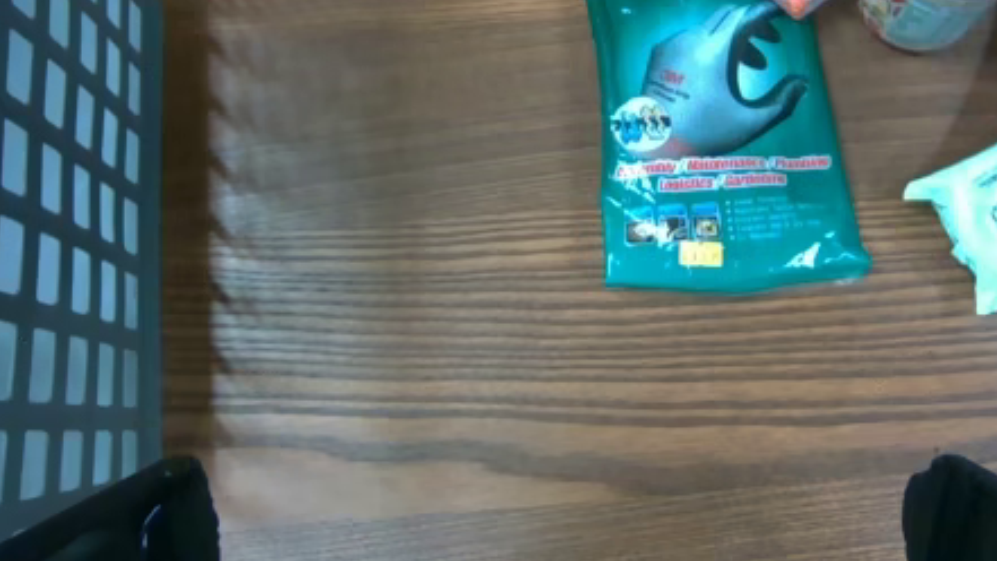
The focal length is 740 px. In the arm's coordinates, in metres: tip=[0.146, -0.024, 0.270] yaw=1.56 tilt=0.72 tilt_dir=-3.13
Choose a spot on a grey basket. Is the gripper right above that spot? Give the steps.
Grey basket: at (5, 16)
Going straight down, the gripper lands at: (577, 450)
Error right in the picture: about -0.209 m
Error up in the picture: about 0.152 m
Picture right, in the arm's axes = (cos(yaw), sin(yaw)) = (cos(1.56), sin(1.56)) = (0.011, 1.000)
Picture up, in the arm's axes = (-sin(yaw), cos(yaw)) = (-1.000, 0.011)
Move = error right * picture right + error up * picture up = -0.209 * (0.011, 1.000) + 0.152 * (-1.000, 0.011) = (-0.154, -0.207) m
Target = tip + move = (0.146, -0.024) + (-0.154, -0.207) = (-0.008, -0.231) m
Length of the move = sqrt((-0.154)^2 + (-0.207)^2) = 0.258 m
Lined up (within 0.02 m)? 0.258 >= 0.02, so no
